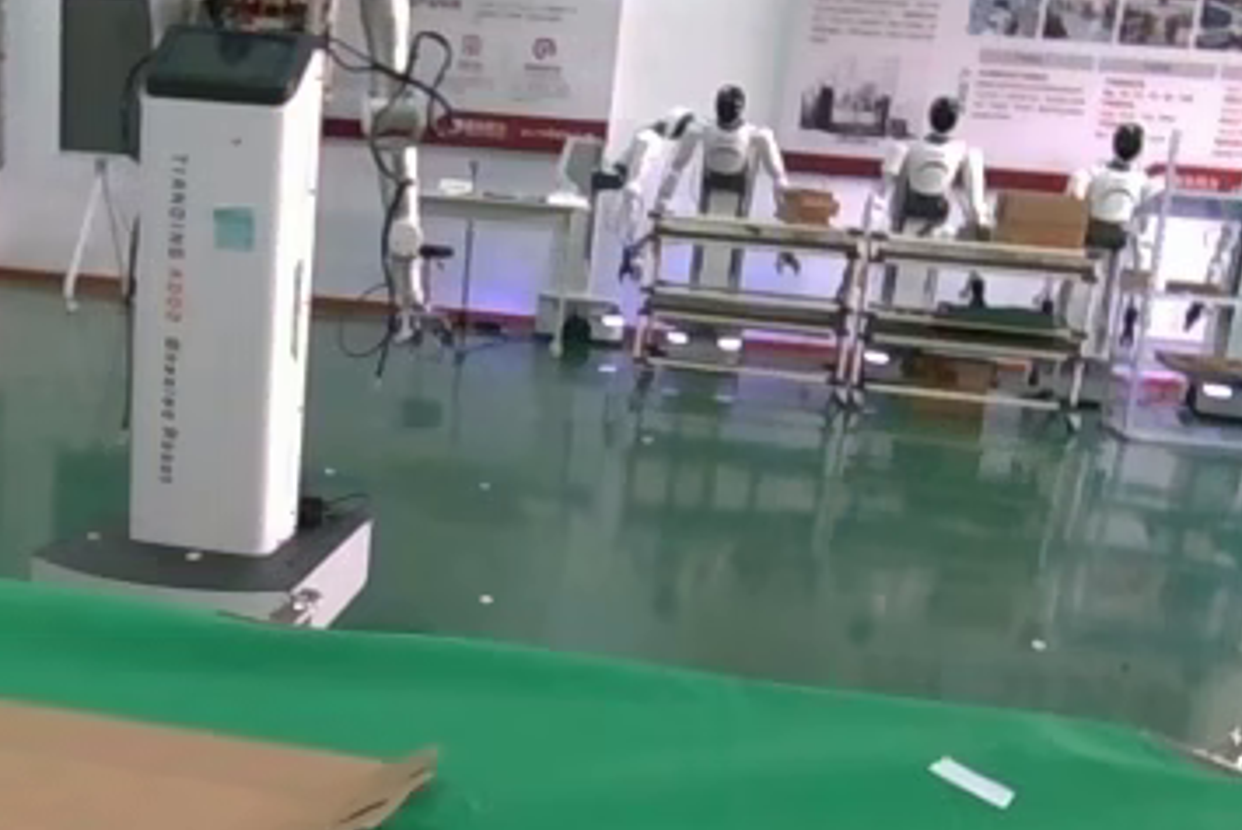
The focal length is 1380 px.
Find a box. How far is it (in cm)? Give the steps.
Pixel: (1033, 222)
Opposite edges: (1000, 216), (1087, 224)
Apparent size = √((1087 − 1000)² + (224 − 216)²) = 87 px
True size ≈ 34.0 cm
Distance from the camera = focal length × true size / apparent size = 1380 × 34.0 / 87 = 539.3 cm
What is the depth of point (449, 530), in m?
3.805
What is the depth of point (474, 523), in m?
3.860
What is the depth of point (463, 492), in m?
4.162
